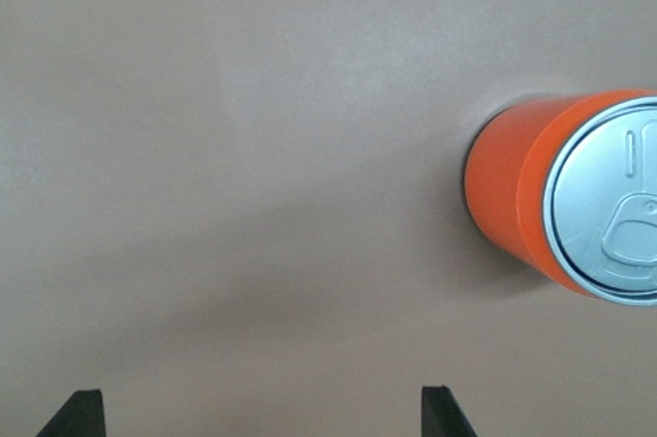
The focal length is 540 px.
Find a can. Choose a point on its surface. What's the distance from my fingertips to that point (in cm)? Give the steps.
Where the fingertips would meet: at (263, 396), depth ≈ 16.4 cm
Can: at (609, 190), depth ≈ 41.2 cm
Ahead = object depth − fingertip depth = 41.2 − 16.4 = 24.8 cm
Right of the fingertips ≈ 25.0 cm
Down from the fingertips ≈ -6.7 cm
Total distance = √(ahead² + right² + down²) = √(24.8² + 25.0² + (-6.7)²) = 35.8 cm
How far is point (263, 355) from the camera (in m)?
0.66
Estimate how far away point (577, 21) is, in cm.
58.6
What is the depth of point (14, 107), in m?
0.63
